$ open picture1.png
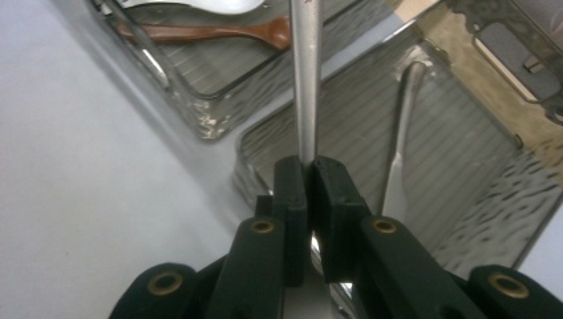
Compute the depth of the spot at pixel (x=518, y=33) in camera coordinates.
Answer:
Roughly 24.0 cm
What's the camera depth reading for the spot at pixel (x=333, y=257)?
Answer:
Roughly 7.5 cm
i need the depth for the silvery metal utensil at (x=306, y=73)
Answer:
Roughly 8.2 cm
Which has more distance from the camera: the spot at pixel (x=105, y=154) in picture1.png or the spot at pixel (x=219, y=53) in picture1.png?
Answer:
The spot at pixel (x=219, y=53) in picture1.png
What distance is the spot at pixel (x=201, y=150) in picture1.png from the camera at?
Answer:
Roughly 21.9 cm
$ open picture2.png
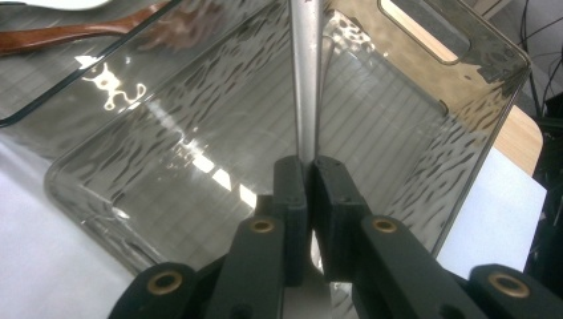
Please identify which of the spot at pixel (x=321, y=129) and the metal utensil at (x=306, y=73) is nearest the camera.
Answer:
The metal utensil at (x=306, y=73)
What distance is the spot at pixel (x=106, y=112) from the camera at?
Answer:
Roughly 15.9 cm
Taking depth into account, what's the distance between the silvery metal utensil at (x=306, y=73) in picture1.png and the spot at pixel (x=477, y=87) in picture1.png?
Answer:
Roughly 28.6 cm
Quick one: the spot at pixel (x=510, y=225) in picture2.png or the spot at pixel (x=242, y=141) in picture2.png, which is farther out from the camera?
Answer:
The spot at pixel (x=510, y=225) in picture2.png
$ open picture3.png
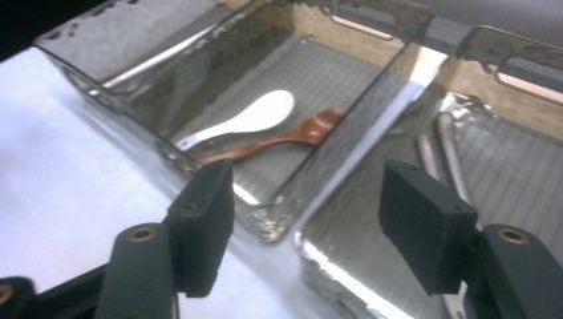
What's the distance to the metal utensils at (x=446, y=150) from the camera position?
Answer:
Roughly 26.3 cm
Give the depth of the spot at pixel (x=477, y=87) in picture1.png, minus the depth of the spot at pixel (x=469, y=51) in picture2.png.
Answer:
6.5 cm
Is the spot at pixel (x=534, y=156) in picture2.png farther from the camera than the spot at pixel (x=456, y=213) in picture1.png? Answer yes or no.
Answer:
Yes
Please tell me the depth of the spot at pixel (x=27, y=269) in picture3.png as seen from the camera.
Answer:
Roughly 23.9 cm
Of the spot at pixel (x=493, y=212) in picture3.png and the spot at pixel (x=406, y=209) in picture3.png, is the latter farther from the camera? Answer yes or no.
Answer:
No
